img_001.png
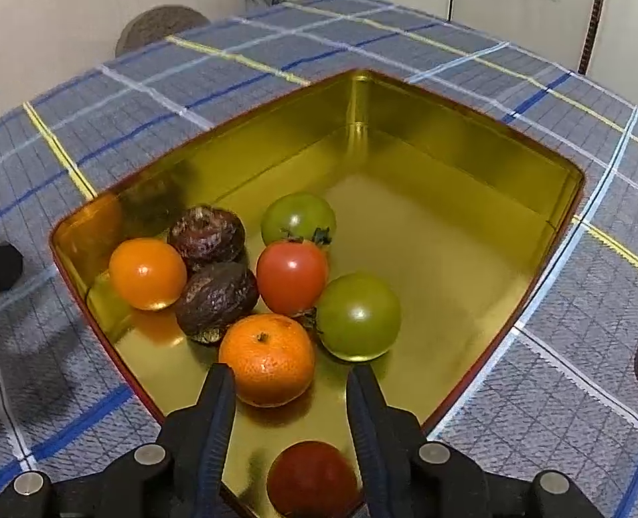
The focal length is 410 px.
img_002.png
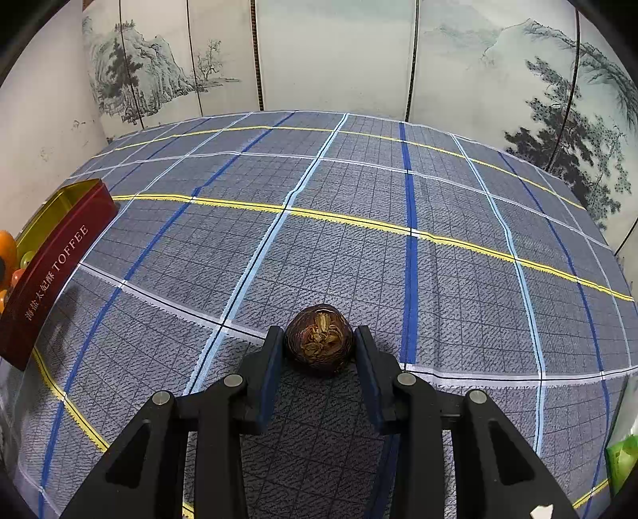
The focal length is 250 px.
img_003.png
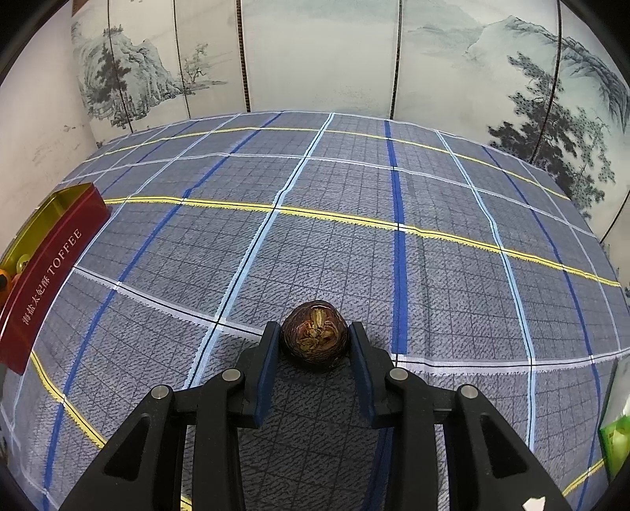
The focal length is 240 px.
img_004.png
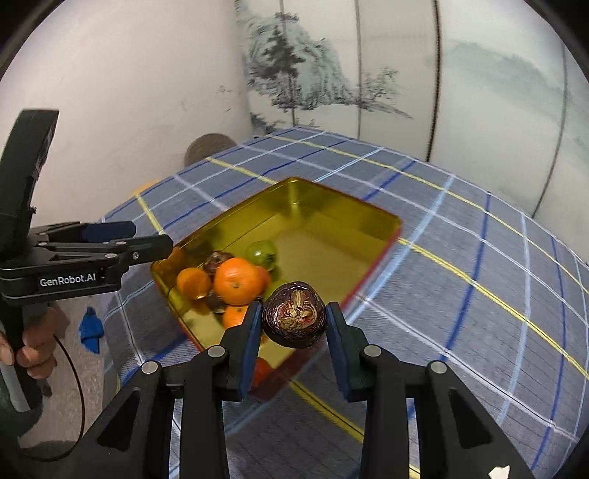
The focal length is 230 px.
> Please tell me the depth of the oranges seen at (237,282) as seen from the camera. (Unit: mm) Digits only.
177
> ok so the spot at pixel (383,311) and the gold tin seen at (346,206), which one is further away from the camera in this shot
gold tin seen at (346,206)
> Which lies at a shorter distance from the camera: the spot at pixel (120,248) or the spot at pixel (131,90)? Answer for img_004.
spot at pixel (120,248)
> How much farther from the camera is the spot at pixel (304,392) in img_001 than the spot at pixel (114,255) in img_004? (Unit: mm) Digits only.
68
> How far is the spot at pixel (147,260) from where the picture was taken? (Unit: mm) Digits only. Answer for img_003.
167
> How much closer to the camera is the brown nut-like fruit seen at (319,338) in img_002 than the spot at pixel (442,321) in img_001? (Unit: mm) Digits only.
85
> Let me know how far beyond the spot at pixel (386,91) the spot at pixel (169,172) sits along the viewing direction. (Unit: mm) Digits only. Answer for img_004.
696
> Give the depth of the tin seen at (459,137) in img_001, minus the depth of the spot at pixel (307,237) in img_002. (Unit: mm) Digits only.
73
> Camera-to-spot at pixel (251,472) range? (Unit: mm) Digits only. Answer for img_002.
83
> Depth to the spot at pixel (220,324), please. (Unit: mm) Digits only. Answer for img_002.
135
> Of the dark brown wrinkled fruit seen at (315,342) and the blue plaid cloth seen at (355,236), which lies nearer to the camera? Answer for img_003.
dark brown wrinkled fruit
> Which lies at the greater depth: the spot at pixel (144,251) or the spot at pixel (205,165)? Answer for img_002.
spot at pixel (205,165)
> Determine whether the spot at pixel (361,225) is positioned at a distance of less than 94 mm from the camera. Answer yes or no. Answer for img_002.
no
